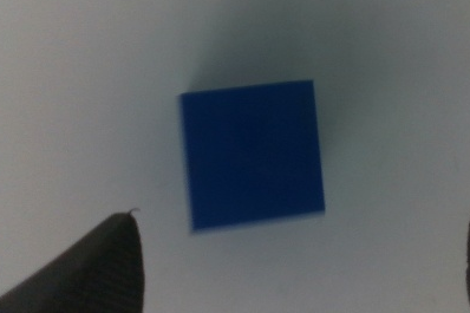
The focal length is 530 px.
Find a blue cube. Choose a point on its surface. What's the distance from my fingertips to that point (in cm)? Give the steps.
Where the fingertips would meet: at (309, 241), depth ≈ 11.9 cm
Blue cube: at (248, 125), depth ≈ 20.4 cm
Ahead = object depth - fingertip depth = 20.4 - 11.9 = 8.5 cm
Right of the fingertips ≈ -2.1 cm
Down from the fingertips ≈ -2.4 cm
Straight-line distance = √(ahead² + right² + down²) = √(8.5² + (-2.1)² + (-2.4)²) = 9.1 cm
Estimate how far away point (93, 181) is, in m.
0.25
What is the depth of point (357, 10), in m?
0.26
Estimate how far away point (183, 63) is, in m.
0.25
